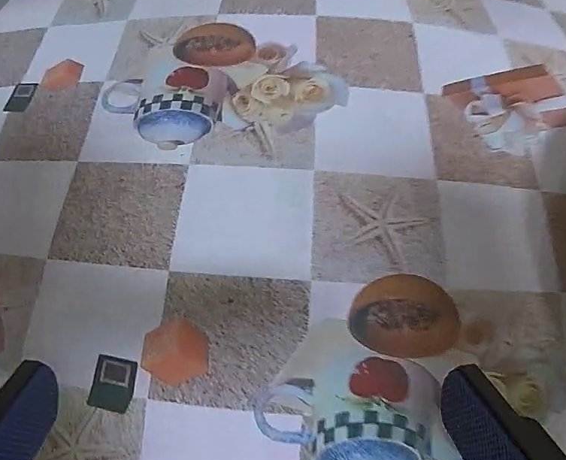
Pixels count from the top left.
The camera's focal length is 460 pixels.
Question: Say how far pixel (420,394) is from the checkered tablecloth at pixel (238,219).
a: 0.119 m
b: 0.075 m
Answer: a: 0.119 m

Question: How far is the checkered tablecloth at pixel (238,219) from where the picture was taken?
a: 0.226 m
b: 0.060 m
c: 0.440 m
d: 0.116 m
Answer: a: 0.226 m

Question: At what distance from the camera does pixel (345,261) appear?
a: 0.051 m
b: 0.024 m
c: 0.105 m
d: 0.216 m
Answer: d: 0.216 m

